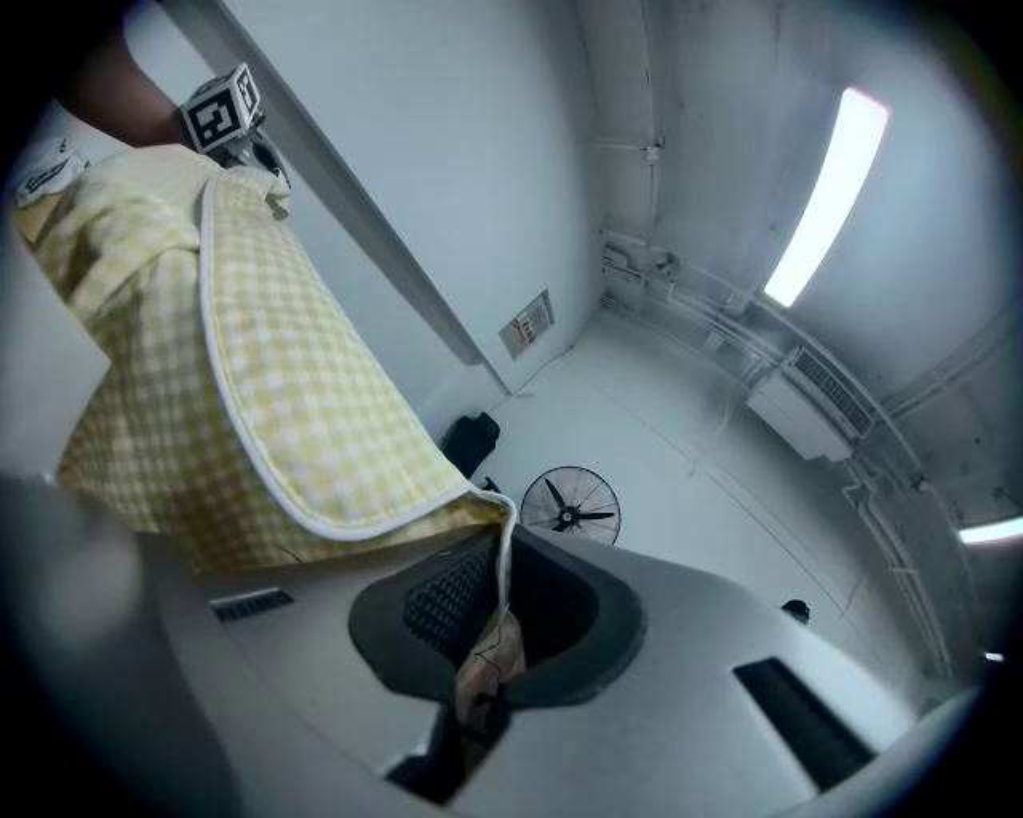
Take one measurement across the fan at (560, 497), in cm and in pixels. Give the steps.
True size ≈ 75.8 cm
Edges: (528, 490), (620, 511)
Apparent size = √((620 − 528)² + (511 − 490)²) = 94 px
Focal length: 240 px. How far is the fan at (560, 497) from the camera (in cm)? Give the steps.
Depth = focal length × true size ÷ apparent size = 240 × 75.8 ÷ 94 = 193.5 cm
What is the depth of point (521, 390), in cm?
263.2
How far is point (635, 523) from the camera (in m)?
1.88
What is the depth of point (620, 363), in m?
2.42
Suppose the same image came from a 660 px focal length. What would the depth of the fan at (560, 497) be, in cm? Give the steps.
Depth = focal length × true size ÷ apparent size = 660 × 75.8 ÷ 94 = 532.2 cm
